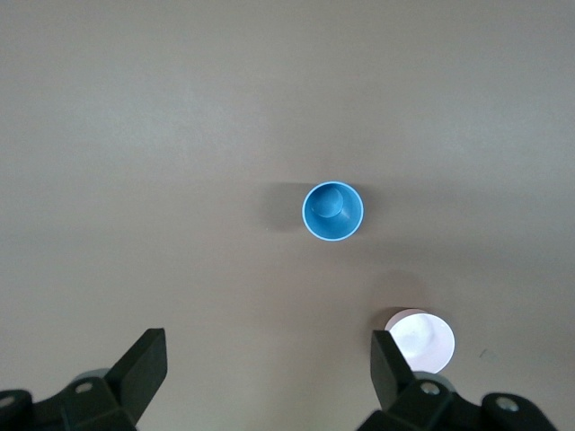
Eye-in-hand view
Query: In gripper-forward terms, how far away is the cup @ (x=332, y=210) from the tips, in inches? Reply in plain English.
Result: The remaining forward travel before the fingers are even with the cup @ (x=332, y=210) is 16.5 inches.
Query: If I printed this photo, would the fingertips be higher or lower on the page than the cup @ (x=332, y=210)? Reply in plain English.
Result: The fingertips are lower in the photo.
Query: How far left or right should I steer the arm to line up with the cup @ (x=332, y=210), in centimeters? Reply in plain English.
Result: The side offset from the fingertips to the cup @ (x=332, y=210) works out to 8.0 centimeters right.
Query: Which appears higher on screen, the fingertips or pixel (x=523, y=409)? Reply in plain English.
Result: In the picture, the fingertips appear higher than pixel (x=523, y=409).
